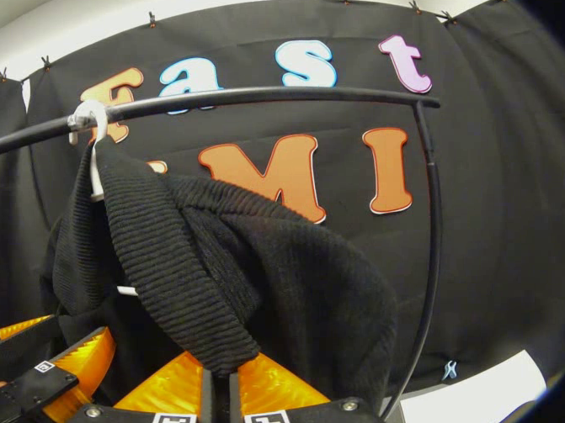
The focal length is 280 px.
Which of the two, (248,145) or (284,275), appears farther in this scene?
(248,145)

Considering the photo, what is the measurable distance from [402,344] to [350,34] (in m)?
1.48

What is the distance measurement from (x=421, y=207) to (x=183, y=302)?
3.240 ft

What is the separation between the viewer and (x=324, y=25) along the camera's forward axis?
79.2cm

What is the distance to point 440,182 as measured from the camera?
2.940 feet

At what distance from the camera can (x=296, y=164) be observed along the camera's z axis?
85.5 centimetres

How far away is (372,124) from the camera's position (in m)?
0.85

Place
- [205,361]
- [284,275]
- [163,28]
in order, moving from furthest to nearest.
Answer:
[163,28], [284,275], [205,361]

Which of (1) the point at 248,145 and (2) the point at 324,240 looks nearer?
(2) the point at 324,240

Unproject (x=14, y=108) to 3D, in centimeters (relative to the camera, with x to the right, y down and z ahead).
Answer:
(-121.1, -59.0, 67.9)

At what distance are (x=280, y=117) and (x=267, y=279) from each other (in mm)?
789

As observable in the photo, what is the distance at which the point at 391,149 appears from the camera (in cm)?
87.2

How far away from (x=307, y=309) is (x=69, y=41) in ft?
5.09

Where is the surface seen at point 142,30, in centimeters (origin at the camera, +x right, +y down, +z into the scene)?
(-51.3, -87.5, 75.4)

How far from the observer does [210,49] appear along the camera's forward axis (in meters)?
0.79

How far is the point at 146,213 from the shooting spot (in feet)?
0.39

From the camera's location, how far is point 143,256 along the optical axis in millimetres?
110

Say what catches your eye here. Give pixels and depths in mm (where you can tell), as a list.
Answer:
- hanger hook [89, 121]
- garment [279, 276]: 146 mm
- rail [262, 97]: 245 mm
